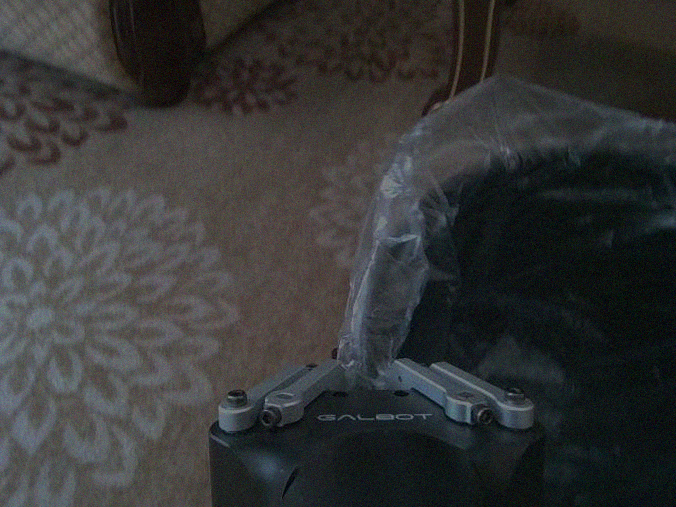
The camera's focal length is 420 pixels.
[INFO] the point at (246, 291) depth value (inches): 20.7
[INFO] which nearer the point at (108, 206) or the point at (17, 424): point at (17, 424)
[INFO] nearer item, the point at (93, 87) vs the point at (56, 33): point at (56, 33)
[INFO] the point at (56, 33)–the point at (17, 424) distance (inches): 22.1
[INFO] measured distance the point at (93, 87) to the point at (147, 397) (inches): 24.9
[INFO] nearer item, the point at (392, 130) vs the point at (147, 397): point at (147, 397)
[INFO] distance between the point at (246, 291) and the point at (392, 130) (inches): 16.5
